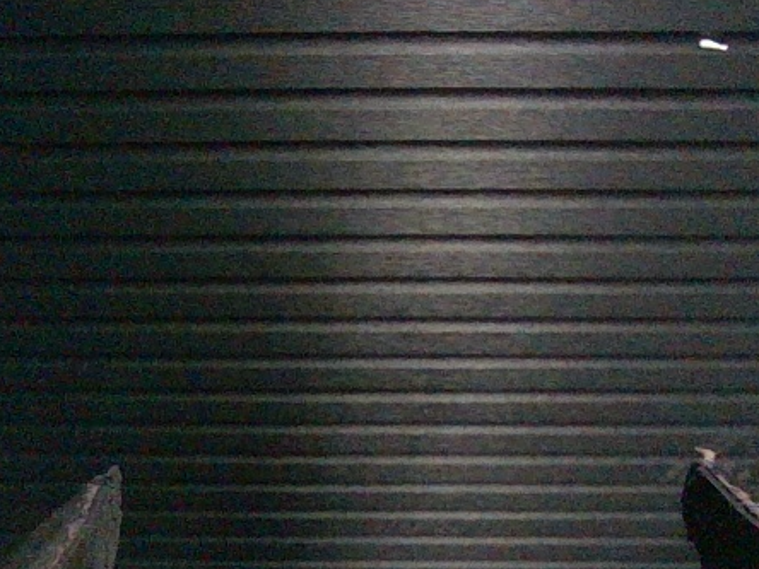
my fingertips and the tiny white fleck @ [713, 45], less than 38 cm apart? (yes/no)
Yes
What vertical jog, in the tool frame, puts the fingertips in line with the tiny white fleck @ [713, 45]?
3.2 cm up
